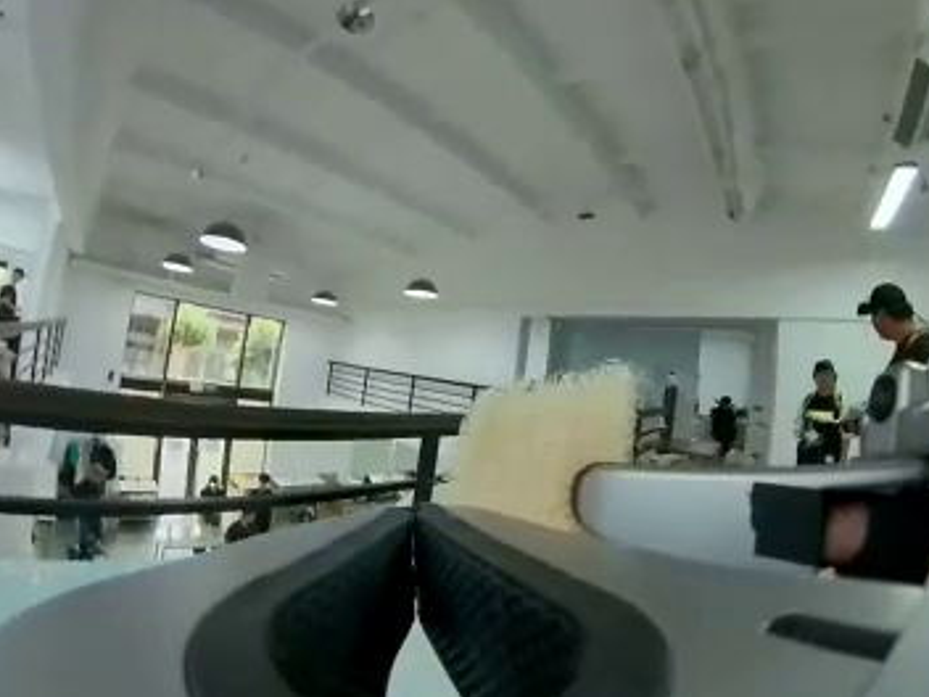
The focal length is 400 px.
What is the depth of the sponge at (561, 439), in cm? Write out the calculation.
Physical span ~ 6.2 cm
Edge pixels: (464, 417), (631, 456)
Span in pixels = sqrt((631 - 464)**2 + (456 - 417)**2) = 171 px
Distance from the camera = focal length * physical span / span in pixels = 400 * 6.2 / 171 = 14.5 cm
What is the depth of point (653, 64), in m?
2.397
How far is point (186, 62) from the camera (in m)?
2.933
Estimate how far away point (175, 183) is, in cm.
475.9
